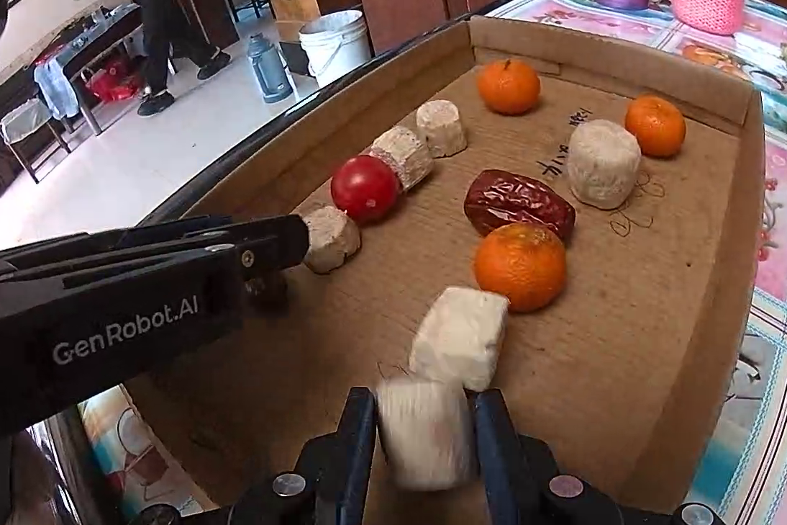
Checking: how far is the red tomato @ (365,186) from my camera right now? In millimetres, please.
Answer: The depth is 185 millimetres.
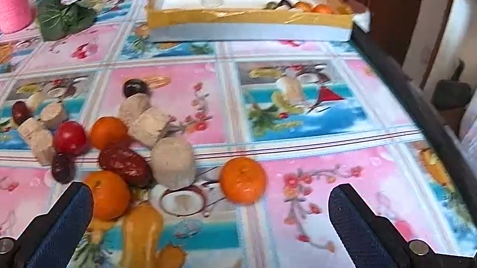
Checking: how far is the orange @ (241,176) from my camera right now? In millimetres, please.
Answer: The depth is 185 millimetres.
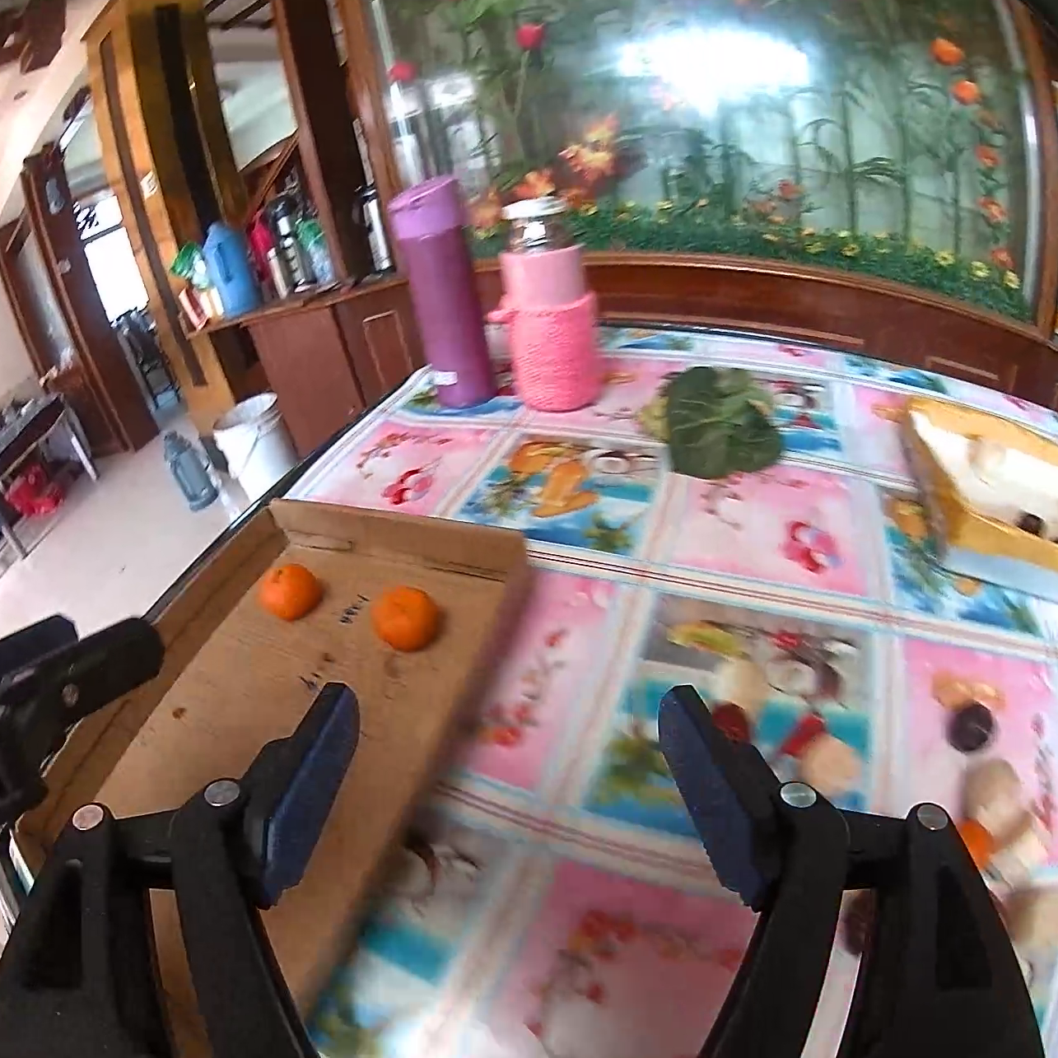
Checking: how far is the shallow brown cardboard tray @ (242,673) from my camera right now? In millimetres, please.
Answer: The depth is 266 millimetres.
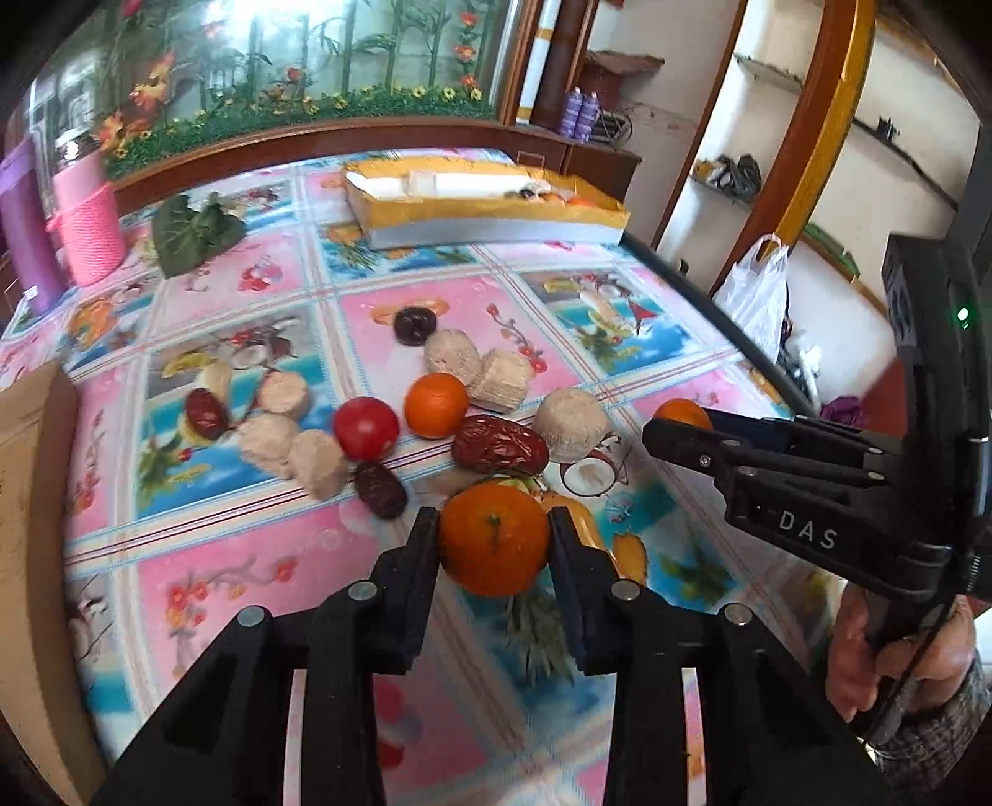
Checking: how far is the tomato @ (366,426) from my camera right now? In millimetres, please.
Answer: The depth is 157 millimetres.
